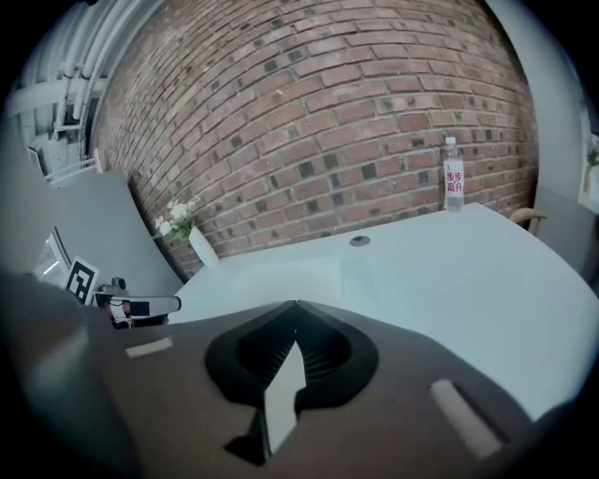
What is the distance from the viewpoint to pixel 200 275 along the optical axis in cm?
56.8

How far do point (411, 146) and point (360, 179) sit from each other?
0.616 feet

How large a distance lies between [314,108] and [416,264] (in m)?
0.476

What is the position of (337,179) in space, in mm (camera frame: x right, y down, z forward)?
(114, -173, 402)

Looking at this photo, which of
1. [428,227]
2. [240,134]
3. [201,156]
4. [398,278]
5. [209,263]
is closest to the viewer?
[398,278]

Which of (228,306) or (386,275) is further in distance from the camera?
(228,306)

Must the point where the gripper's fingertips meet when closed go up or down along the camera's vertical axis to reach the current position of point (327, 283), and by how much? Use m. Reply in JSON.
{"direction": "down", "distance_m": 0.056}

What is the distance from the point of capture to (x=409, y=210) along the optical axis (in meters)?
0.398

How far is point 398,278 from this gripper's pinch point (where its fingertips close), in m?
0.255

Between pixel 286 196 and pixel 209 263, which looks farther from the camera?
pixel 209 263

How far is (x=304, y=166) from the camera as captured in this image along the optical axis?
1.315 ft

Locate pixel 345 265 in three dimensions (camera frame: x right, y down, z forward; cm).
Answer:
(11.6, 7.2, 34.2)

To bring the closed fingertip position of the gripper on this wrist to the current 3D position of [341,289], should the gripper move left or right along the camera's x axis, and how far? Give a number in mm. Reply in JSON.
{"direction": "right", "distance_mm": 96}

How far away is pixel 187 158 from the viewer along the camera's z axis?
44.2cm

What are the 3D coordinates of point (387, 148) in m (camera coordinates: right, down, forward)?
(0.253, -0.253, 0.328)

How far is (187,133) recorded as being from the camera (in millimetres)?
390

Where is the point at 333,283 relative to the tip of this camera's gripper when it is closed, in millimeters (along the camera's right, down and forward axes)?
(85, 54, 203)

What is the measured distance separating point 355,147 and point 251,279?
0.507 meters

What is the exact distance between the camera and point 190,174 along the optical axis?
475 millimetres

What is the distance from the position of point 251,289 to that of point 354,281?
28.3cm

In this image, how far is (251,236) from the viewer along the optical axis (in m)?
0.563

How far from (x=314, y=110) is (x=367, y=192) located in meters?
0.286

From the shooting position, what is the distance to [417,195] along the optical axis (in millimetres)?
368

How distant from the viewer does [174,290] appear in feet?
2.518

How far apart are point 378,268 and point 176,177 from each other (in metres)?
0.836

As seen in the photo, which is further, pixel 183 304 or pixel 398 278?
pixel 183 304

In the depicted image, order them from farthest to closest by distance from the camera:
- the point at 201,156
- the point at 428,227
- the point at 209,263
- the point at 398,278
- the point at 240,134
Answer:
the point at 209,263 > the point at 201,156 > the point at 240,134 > the point at 428,227 > the point at 398,278
